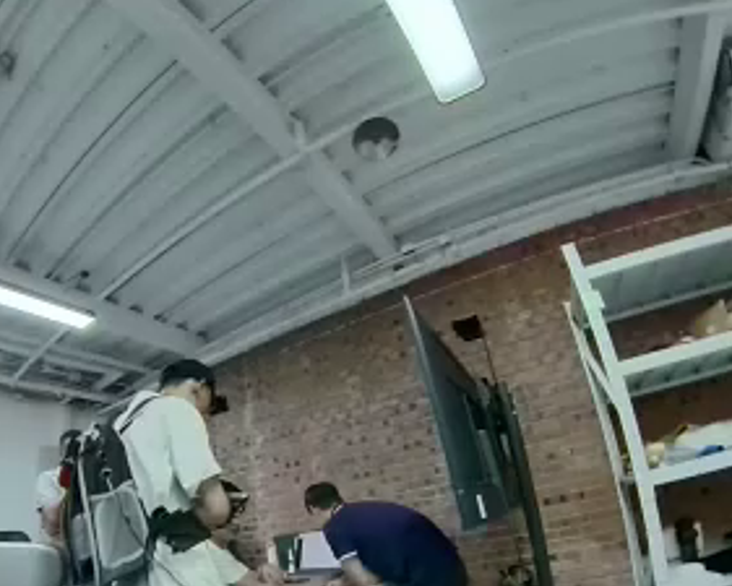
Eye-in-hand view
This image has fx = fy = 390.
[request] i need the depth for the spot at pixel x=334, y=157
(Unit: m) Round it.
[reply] 2.2 metres
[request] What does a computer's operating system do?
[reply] An operating system manages the computer's hardware and lets other programs run on it.
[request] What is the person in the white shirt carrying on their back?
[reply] The person in the white shirt has a backpack on their back.
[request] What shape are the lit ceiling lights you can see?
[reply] The lit ceiling lights are long rectangles.
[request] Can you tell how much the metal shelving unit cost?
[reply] No, I can't tell the price of the shelving unit from a photo.
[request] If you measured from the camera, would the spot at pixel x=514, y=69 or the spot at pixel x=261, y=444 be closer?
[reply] the spot at pixel x=514, y=69
